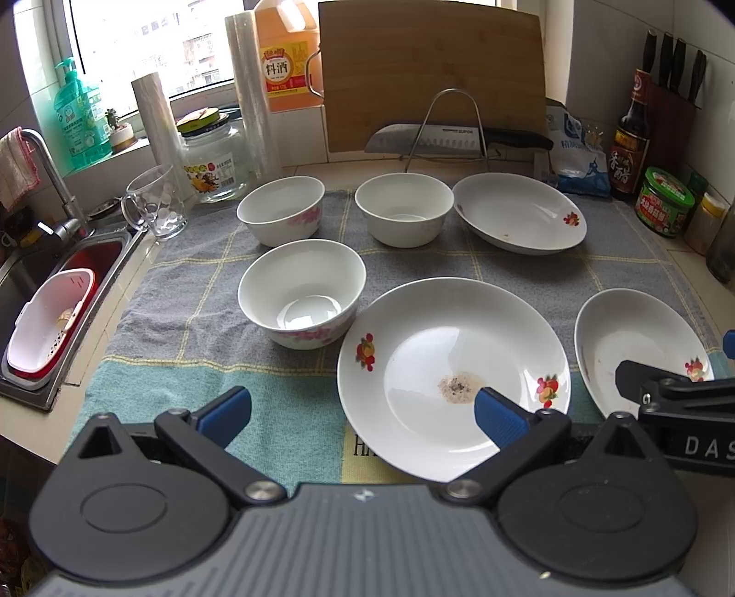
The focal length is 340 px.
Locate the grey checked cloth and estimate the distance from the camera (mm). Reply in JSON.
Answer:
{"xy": [207, 257], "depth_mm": 410}

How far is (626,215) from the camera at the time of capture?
430 mm

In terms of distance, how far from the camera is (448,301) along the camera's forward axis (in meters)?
0.306

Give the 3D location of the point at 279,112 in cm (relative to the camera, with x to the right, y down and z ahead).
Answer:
(-14.4, -33.6, 50.5)

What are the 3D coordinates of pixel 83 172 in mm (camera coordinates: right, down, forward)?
(-645, -313, 541)

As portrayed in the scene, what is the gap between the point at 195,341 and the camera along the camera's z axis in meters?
0.312

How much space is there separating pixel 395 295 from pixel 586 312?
0.184m

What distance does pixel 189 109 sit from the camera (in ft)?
1.889

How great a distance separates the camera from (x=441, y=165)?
0.536 metres

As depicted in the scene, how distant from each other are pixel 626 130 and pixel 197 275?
69.1 cm

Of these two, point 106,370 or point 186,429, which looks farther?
point 106,370

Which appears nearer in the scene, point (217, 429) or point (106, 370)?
point (217, 429)

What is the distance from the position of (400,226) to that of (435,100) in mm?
231

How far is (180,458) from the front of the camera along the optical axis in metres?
0.075

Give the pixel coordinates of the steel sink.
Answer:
[28, 395]

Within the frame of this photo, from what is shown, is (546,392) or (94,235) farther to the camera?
(94,235)

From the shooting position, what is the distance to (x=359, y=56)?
0.400 m

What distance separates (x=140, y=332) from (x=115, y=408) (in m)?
0.095

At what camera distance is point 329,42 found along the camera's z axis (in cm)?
38.6
